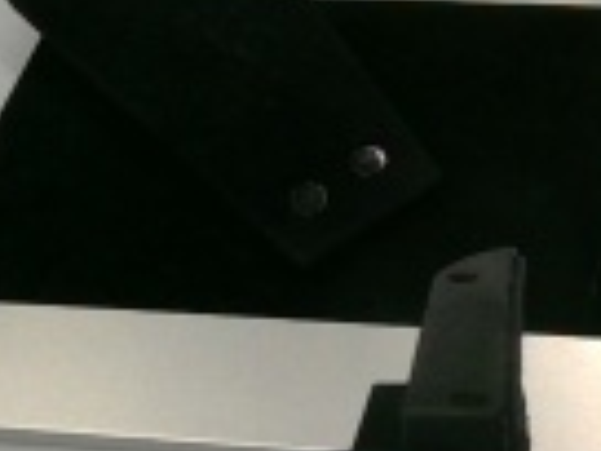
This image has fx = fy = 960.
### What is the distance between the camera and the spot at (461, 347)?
~8.3 cm.

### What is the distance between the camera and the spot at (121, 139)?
~25.1 cm.

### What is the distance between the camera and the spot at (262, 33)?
~24.8 cm.

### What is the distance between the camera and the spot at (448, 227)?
~21.4 cm.

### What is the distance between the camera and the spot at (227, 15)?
~25.3 cm.

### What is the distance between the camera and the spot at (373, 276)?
~21.1 cm.

